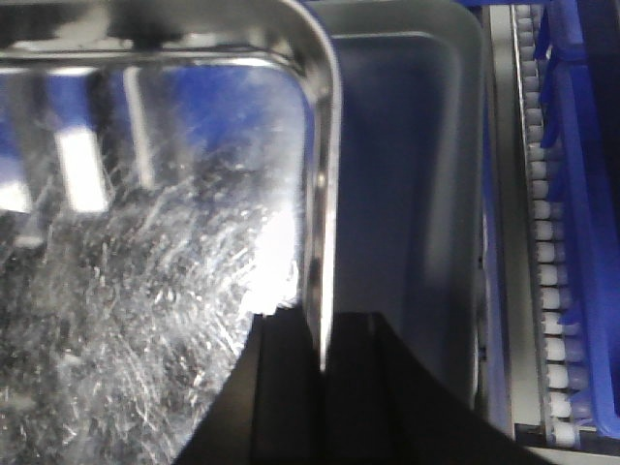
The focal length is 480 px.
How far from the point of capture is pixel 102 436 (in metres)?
0.166

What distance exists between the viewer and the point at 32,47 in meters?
0.202

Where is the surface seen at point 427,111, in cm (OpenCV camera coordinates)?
(5.3, -4.7, 21.4)

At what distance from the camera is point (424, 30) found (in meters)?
0.220

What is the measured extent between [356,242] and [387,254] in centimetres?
1.5

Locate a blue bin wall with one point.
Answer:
(590, 194)

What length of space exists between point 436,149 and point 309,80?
63 mm

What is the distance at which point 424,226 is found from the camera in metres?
0.202

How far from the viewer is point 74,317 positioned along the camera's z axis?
0.180 meters

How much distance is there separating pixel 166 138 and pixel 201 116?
1.7 centimetres

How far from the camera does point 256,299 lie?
0.571 feet

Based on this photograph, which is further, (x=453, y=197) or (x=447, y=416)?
(x=453, y=197)

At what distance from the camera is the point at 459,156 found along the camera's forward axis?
20.2 cm

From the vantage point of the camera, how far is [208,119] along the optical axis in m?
0.195

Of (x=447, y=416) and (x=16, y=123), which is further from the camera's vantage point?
(x=16, y=123)

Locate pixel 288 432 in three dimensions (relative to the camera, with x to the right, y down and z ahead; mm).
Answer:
(-3, 34, 75)

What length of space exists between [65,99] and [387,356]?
177 mm

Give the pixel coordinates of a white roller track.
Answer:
(548, 242)

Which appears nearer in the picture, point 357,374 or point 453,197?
point 357,374
